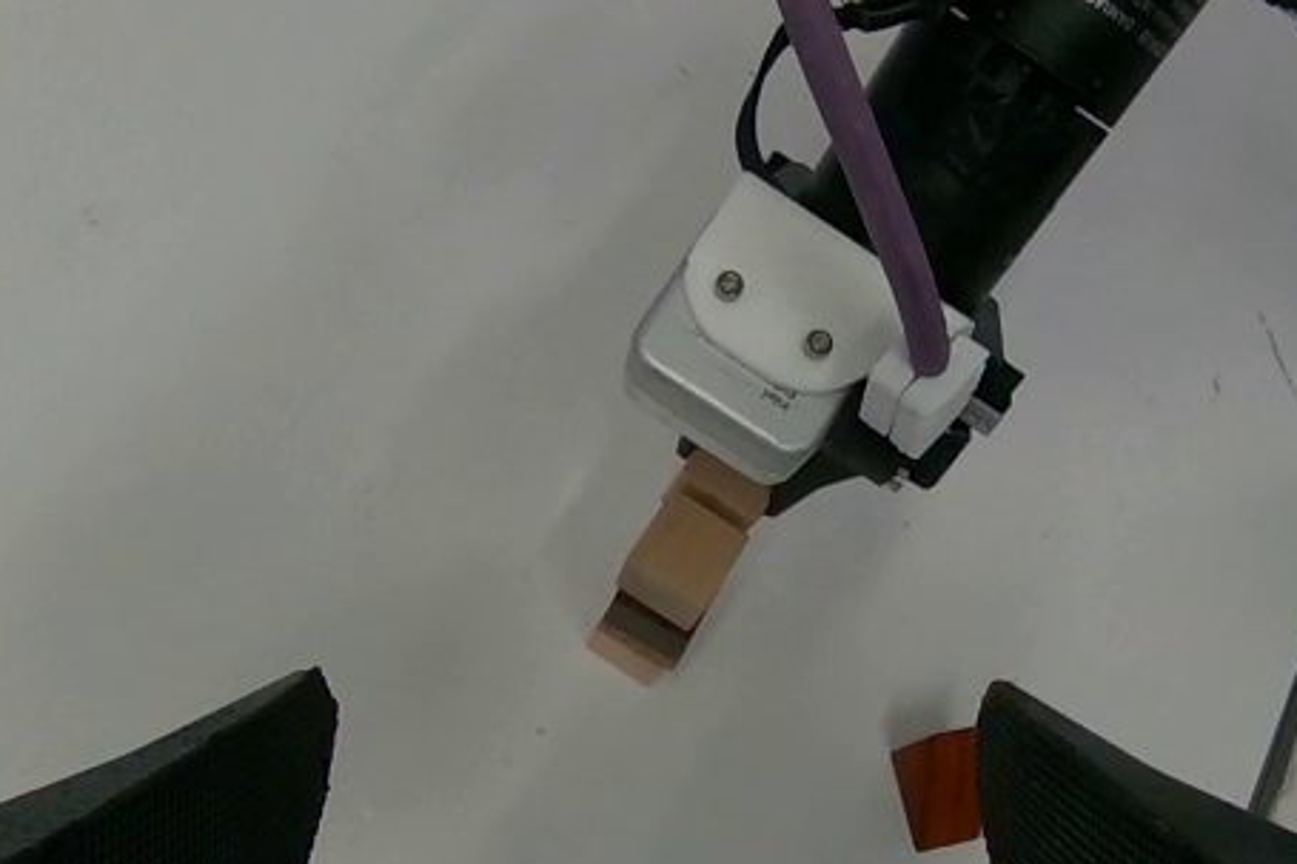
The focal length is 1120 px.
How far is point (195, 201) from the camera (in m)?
0.47
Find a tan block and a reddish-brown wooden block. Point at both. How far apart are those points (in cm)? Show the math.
Tan block: pixel (679, 563), depth ≈ 35.6 cm
Reddish-brown wooden block: pixel (939, 791), depth ≈ 43.7 cm
Gap in the image plane ≈ 13.4 cm
Depth gap = 43.7 − 35.6 = 8.1 cm
Total distance = √(gap in the image plane² + depth gap²) = √(13.4² + 8.1²) = 15.7 cm
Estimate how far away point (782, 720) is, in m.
0.46
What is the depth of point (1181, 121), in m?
0.61
